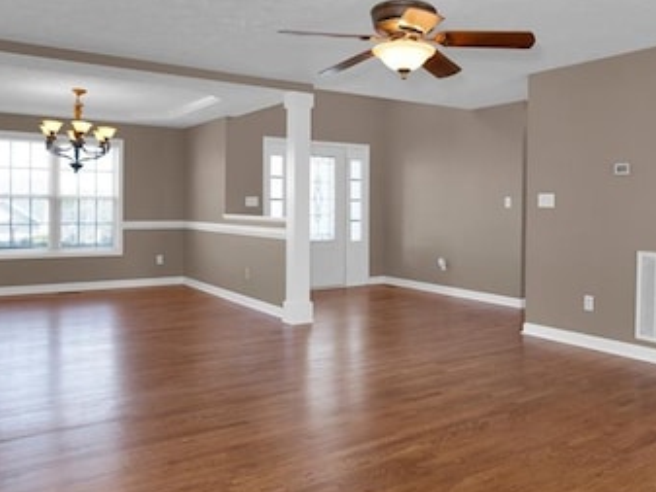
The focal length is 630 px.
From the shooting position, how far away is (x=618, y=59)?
4761 millimetres

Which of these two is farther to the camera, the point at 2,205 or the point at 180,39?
the point at 2,205

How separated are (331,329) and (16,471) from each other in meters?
3.41

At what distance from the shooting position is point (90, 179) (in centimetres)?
890

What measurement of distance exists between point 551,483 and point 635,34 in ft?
10.3

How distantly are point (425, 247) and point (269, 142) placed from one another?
8.50ft

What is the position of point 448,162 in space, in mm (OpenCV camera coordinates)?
(1647, -1138, 8358)

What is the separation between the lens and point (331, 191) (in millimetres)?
9074

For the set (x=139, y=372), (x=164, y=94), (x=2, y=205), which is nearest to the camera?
(x=139, y=372)

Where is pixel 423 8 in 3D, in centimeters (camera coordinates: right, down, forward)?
(45, -112, 287)

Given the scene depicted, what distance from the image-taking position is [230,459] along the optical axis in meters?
3.07

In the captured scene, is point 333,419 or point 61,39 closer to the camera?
point 333,419

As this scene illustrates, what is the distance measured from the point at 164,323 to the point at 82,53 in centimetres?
270

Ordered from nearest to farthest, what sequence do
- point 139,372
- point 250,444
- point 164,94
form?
1. point 250,444
2. point 139,372
3. point 164,94

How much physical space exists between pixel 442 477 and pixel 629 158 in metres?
3.18

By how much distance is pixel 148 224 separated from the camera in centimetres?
930

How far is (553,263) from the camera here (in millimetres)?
5403

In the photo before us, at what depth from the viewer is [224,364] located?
4.85 metres

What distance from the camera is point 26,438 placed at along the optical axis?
343 cm

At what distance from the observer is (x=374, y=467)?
9.64 ft

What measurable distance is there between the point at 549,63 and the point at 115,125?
6.22 metres

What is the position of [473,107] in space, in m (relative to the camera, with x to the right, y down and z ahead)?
(1.85, -1.74, 7.71)

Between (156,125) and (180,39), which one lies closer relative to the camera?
(180,39)
